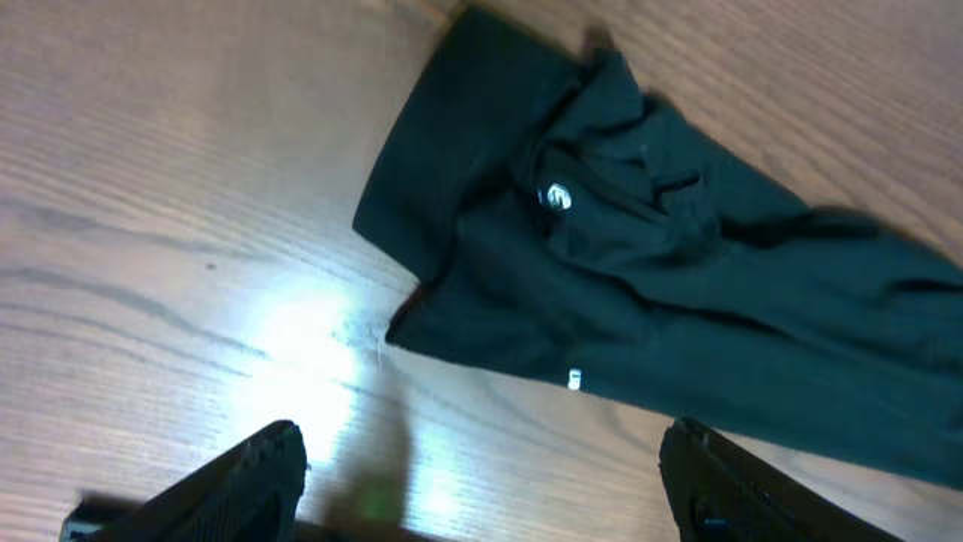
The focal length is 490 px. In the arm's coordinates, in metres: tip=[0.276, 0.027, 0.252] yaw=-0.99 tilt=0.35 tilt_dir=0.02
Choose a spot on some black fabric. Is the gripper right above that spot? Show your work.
Black fabric: pixel (741, 309)
Going straight down, the gripper lands at: (414, 258)
Error right in the image ~ 0.260 m
Error up in the image ~ -0.044 m
Image right, in the arm's axes = (cos(yaw), sin(yaw)) = (cos(-0.99), sin(-0.99)) = (0.549, -0.836)
Image up, in the arm's axes = (-sin(yaw), cos(yaw)) = (0.836, 0.549)
Move = error right * image right + error up * image up = 0.260 * (0.549, -0.836) + (-0.044) * (0.836, 0.549) = (0.106, -0.242) m
New position = tip + move = (0.276, 0.027) + (0.106, -0.242) = (0.382, -0.215) m
Length of the move = sqrt(0.106**2 + (-0.242)**2) = 0.264 m
Lined up (within 0.02 m)? 0.264 >= 0.02, so no
